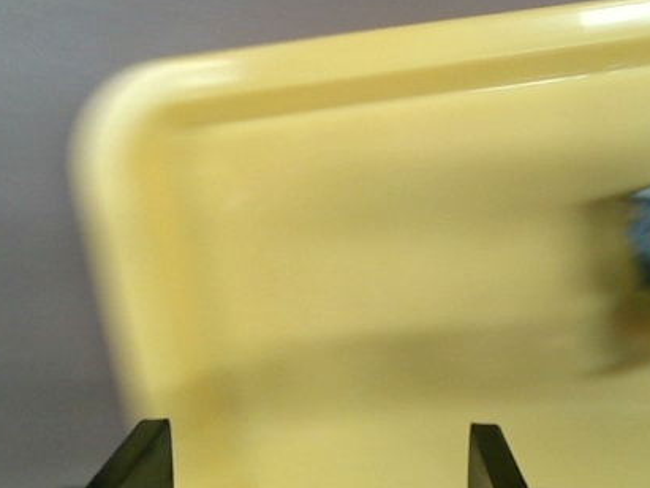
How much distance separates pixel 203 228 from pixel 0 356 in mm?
99

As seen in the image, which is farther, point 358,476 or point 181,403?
point 358,476

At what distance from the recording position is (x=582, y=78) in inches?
8.86

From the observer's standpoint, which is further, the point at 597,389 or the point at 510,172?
the point at 597,389

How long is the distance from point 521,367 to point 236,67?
16.5cm

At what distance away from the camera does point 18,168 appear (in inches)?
9.37

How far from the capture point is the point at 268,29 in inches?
8.82

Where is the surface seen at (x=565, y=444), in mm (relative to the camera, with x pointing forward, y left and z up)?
(262, -105, -88)

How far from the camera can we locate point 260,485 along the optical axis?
26.6cm

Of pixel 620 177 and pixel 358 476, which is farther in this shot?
pixel 358 476

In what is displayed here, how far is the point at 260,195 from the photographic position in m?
0.237

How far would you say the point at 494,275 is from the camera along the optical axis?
24.4 cm

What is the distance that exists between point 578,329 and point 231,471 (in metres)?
0.156

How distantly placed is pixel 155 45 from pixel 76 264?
91 mm

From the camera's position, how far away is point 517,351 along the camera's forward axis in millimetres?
251

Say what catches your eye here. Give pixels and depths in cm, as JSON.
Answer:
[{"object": "yellow tray", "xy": [331, 239], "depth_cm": 24.1}]

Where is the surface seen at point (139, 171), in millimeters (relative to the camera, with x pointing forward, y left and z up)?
(217, 64, 26)

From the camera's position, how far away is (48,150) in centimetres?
23.6
